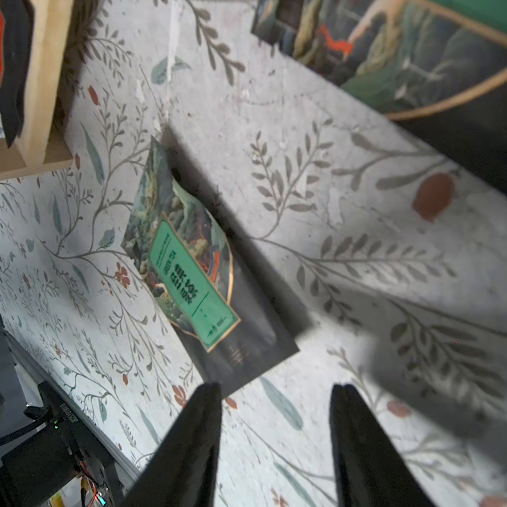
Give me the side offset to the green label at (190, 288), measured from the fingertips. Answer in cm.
3.7 centimetres left
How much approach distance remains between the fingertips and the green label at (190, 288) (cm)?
4.7 centimetres
